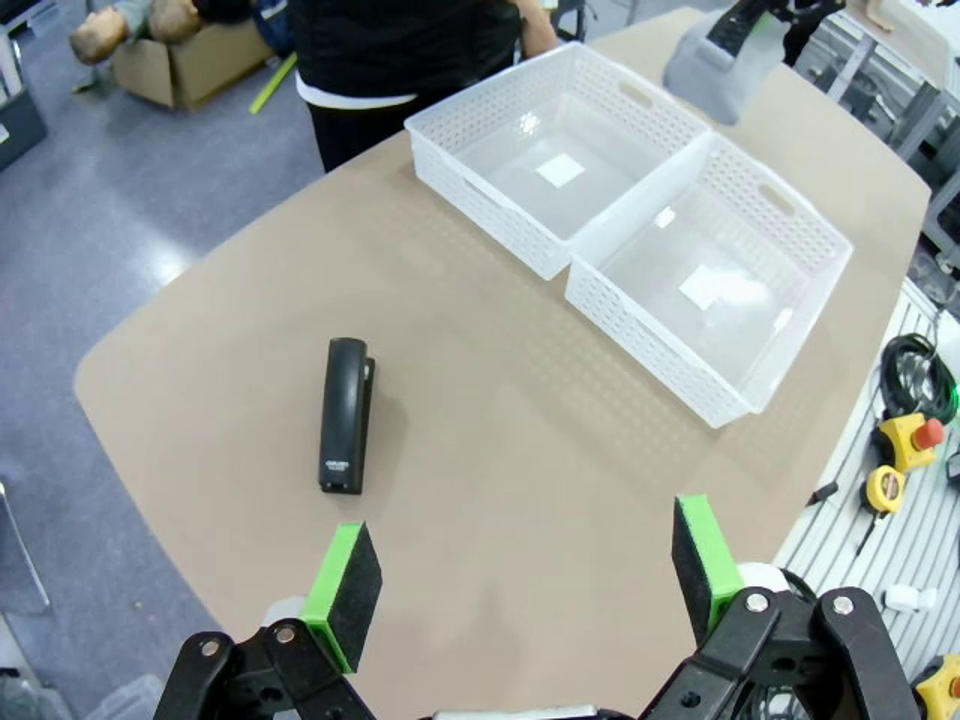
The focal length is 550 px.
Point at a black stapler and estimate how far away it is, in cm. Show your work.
Location: (348, 389)
Edge pixels: (337, 493), (353, 339)
Apparent size = √((353 − 337)² + (493 − 339)²) = 155 px
Actual size ≈ 11.8 cm
Distance from the camera = focal length × actual size ÷ apparent size = 550 × 11.8 ÷ 155 = 41.9 cm
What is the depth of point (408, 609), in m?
0.39
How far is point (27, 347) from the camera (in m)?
1.38
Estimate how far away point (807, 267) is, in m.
0.56
